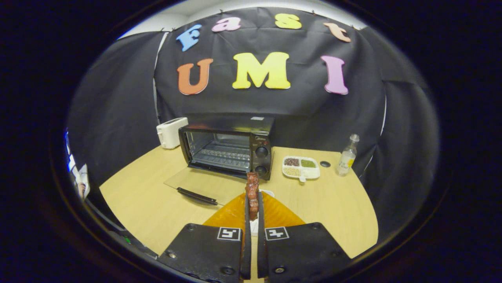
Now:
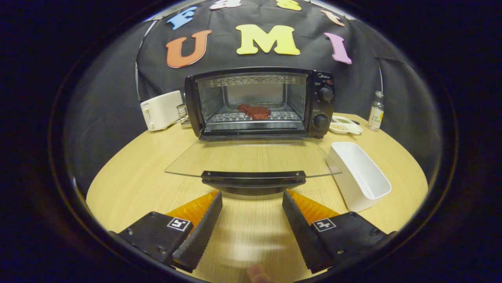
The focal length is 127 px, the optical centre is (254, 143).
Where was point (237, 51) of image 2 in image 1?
[233, 85]
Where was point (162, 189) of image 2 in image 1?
[162, 191]
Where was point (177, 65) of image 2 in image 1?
[186, 92]
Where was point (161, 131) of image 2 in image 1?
[171, 149]
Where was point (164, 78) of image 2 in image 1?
[177, 101]
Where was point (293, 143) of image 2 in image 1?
[241, 181]
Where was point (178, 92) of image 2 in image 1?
[186, 119]
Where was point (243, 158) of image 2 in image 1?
[205, 184]
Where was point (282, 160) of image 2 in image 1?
[224, 190]
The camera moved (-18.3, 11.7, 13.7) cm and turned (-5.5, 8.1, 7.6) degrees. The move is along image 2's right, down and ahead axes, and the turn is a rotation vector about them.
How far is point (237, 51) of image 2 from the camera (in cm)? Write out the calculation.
Match in image 1: (233, 85)
Lens distortion: too large to triangulate
Depth by eye ≈ 48.8 cm
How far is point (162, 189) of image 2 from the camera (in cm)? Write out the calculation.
Match in image 1: (162, 191)
Lens distortion: too large to triangulate
Depth by eye ≈ 16.7 cm
